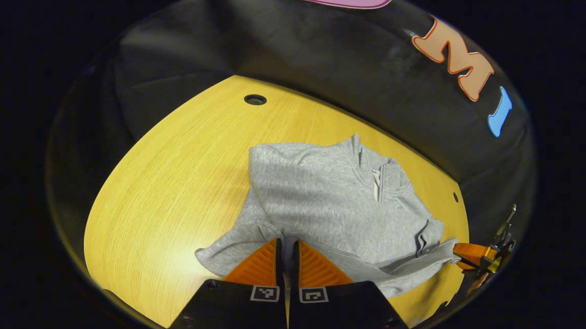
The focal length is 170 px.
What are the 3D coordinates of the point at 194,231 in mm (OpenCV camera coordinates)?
(-117, 87, 153)

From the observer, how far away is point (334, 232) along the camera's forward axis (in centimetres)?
18.7

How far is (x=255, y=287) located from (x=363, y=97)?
462mm

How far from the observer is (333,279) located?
0.243 feet

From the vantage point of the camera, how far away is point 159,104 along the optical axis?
325mm

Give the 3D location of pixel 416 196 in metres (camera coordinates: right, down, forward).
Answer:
(0.261, 0.072, 0.268)

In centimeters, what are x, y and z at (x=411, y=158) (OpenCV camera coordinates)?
(37.1, -2.7, 41.9)

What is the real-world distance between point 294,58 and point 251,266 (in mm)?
417

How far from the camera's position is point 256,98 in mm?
350

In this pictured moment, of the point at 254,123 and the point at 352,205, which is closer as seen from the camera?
the point at 352,205

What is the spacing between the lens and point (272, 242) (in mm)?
124

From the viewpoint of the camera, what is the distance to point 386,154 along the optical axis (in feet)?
1.233

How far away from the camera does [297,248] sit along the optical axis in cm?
12.0

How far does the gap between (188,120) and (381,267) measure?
0.431 meters

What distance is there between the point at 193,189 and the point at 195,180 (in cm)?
1.6

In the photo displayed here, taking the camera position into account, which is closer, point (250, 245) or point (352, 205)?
point (250, 245)

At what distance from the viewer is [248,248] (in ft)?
0.493

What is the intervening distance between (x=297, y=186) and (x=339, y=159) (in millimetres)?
102

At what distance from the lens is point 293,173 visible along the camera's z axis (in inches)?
8.57

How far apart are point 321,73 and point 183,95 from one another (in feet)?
1.208

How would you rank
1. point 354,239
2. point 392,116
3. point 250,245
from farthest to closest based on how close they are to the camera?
1. point 392,116
2. point 354,239
3. point 250,245

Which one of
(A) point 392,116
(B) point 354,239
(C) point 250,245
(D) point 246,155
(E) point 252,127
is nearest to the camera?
(C) point 250,245

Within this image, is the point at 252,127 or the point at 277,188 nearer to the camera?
the point at 277,188
